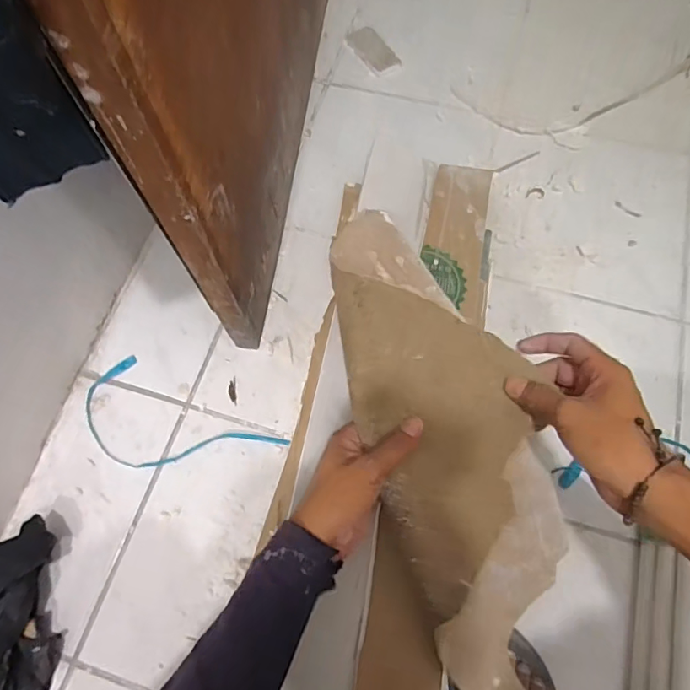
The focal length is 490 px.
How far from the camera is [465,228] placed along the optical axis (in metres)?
0.641

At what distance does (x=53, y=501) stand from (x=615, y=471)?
60.9 cm

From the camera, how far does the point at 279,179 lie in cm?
68.6

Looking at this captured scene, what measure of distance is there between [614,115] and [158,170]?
78.2cm

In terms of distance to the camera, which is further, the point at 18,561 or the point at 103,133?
the point at 18,561

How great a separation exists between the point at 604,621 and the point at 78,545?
1.975 feet

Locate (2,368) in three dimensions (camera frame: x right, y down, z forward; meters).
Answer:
(-0.401, 0.027, 0.578)

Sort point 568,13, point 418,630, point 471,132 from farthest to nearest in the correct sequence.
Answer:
point 568,13, point 471,132, point 418,630

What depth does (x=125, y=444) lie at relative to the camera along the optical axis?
62.5 cm

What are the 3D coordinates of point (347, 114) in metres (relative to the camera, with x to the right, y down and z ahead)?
(0.004, -0.389, 0.829)

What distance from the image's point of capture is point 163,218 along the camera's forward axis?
40.5cm

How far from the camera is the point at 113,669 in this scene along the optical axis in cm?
53.7

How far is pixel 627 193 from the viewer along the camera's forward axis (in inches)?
29.72

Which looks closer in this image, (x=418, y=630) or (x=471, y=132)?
(x=418, y=630)

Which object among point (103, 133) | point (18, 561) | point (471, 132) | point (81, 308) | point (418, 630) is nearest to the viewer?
point (103, 133)

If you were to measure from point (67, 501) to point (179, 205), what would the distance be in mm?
426

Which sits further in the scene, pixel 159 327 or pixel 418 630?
pixel 159 327

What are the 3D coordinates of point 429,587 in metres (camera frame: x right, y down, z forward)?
(0.070, 0.200, 0.406)

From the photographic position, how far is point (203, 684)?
1.015ft

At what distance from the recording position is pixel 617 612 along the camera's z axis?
0.532 metres

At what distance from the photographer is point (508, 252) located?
720 millimetres

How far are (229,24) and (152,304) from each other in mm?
398

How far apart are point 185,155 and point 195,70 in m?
0.067
